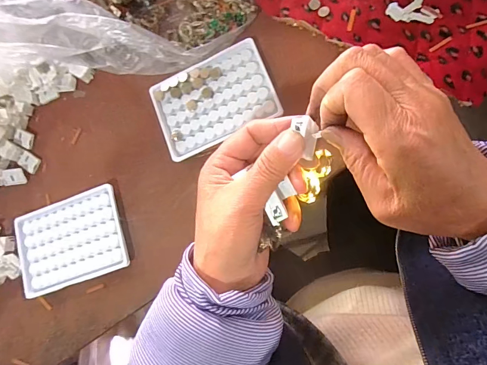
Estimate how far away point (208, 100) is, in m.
0.365
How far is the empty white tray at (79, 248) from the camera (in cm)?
37.6
